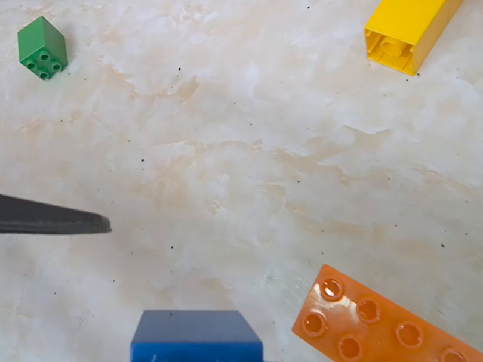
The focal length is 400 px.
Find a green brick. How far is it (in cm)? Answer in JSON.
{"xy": [43, 55], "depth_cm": 37.9}
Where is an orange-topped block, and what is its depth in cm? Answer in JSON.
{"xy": [409, 361], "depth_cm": 15.4}
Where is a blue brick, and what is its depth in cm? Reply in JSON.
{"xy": [198, 353], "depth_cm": 9.0}
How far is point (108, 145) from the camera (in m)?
0.336
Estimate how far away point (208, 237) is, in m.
0.270
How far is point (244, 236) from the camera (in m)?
0.260
